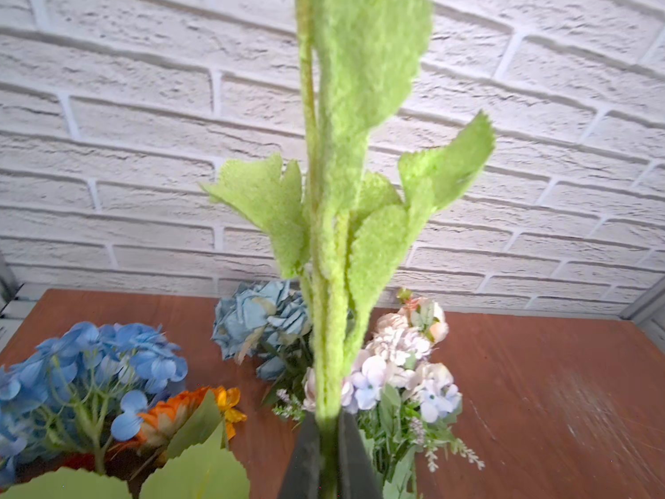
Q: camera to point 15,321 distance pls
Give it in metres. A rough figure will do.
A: 0.40 m.
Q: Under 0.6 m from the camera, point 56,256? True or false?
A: True.
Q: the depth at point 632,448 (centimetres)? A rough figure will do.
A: 44 cm.
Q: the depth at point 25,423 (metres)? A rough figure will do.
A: 0.24 m.
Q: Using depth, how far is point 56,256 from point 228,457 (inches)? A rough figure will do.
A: 15 in.
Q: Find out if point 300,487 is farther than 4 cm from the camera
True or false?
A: True.
